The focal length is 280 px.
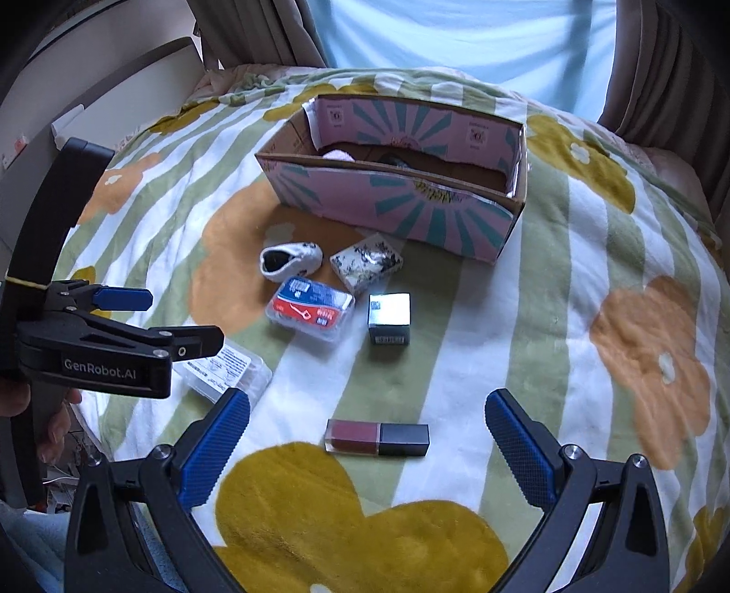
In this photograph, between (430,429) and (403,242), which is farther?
(403,242)

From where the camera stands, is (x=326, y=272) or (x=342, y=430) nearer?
(x=342, y=430)

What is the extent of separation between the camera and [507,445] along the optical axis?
0.083 meters

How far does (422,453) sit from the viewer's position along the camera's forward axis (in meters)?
0.190

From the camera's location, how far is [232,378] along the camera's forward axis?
0.197m

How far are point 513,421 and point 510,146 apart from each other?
0.329 m

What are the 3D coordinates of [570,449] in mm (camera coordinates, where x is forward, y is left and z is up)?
(61, -64, -46)

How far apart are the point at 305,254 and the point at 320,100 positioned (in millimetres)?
234

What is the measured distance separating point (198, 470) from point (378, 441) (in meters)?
0.152

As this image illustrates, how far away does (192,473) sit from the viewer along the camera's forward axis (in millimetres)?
57

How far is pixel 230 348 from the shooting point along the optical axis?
0.697 feet

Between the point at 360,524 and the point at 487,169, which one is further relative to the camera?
the point at 487,169

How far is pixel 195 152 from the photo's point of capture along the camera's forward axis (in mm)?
403

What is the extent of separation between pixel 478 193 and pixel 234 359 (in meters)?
0.236

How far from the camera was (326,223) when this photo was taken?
0.987ft

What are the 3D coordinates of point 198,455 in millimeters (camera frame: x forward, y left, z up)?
(63, 50, -45)

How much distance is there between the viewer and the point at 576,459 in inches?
2.19

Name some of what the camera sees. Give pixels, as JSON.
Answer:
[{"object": "lipstick", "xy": [378, 439]}]
